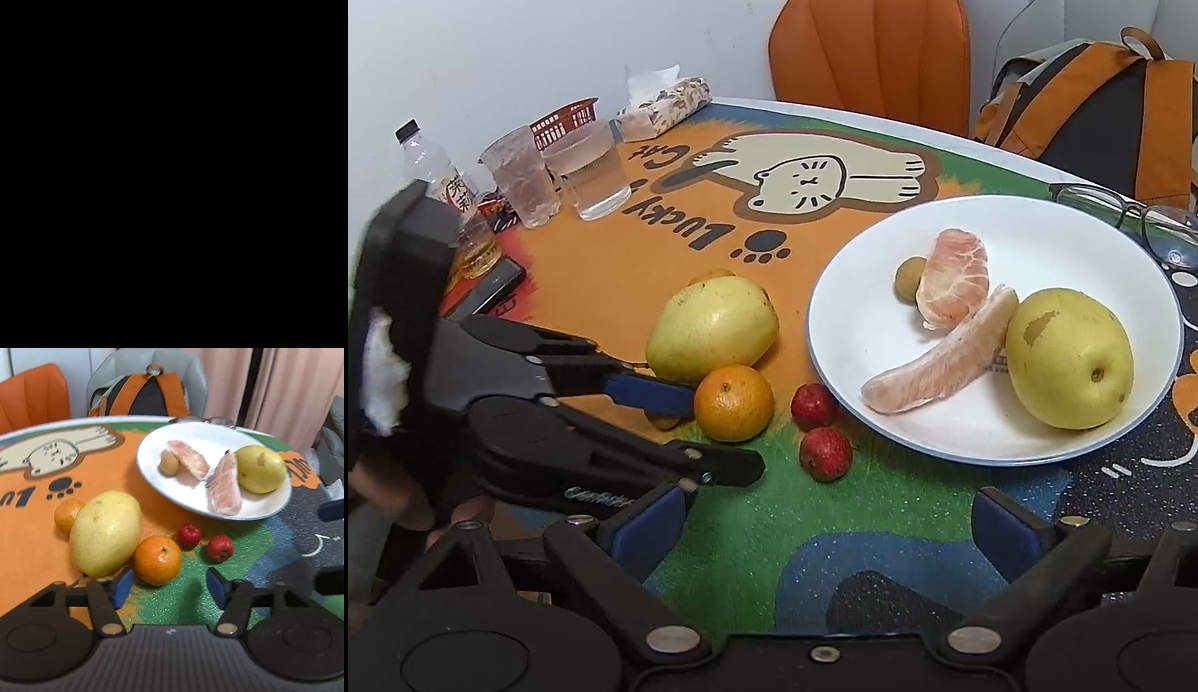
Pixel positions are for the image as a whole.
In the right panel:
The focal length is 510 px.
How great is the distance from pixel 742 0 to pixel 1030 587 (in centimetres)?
123.3

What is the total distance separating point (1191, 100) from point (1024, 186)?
32.0 cm

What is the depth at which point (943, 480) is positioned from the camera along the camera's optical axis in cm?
23.0

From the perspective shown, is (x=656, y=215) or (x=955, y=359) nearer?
(x=955, y=359)

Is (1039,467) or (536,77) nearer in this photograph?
(1039,467)

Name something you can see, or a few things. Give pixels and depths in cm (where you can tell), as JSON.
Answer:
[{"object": "tissue pack", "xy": [662, 101], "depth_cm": 72.0}, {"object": "small brown fruit", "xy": [909, 273], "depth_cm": 29.8}, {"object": "phone", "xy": [491, 285], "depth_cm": 52.1}, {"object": "bottle", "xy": [446, 189]}, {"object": "yellow pear", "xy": [1067, 368], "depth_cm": 18.2}, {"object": "large yellow fruit", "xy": [710, 327], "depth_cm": 27.9}]

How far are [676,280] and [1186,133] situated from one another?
58.7 centimetres

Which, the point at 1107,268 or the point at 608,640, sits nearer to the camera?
the point at 608,640

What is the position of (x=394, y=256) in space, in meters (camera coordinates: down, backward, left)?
(-0.025, -0.112, 0.105)

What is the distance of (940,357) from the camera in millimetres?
226

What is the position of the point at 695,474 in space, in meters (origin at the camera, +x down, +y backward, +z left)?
(0.052, -0.202, 0.032)

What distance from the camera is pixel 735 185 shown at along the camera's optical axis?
1.708ft

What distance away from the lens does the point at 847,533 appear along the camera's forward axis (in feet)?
0.740

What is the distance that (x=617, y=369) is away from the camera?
0.839 ft

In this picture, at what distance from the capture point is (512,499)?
14.9cm

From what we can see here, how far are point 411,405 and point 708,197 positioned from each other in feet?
1.385

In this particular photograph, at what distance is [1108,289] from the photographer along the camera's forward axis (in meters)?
0.252

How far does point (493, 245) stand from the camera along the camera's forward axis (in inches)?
23.62
